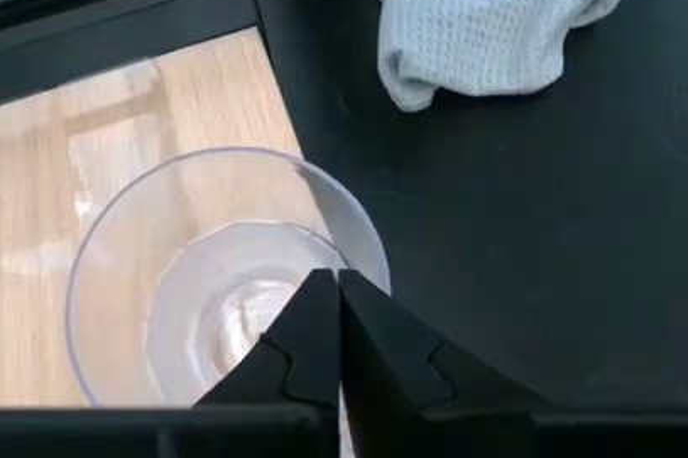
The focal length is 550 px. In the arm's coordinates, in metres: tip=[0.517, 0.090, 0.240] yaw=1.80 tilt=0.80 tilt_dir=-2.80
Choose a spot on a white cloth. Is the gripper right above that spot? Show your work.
White cloth: at (472, 38)
Spot straight below the gripper: (354, 408)
Error right in the picture: about 0.093 m
Error up in the picture: about 0.230 m
Picture right, in the arm's axes = (cos(yaw), sin(yaw)) = (cos(1.80), sin(1.80)) = (-0.227, 0.974)
Picture up, in the arm's axes = (-sin(yaw), cos(yaw)) = (-0.974, -0.227)
Move = error right * picture right + error up * picture up = 0.093 * (-0.227, 0.974) + 0.230 * (-0.974, -0.227) = (-0.245, 0.038) m
Goal = tip + move = (0.517, 0.090) + (-0.245, 0.038) = (0.272, 0.128) m
Distance to move = sqrt((-0.245)^2 + 0.038^2) = 0.248 m
Lined up (within 0.02 m)? 0.248 >= 0.02, so no
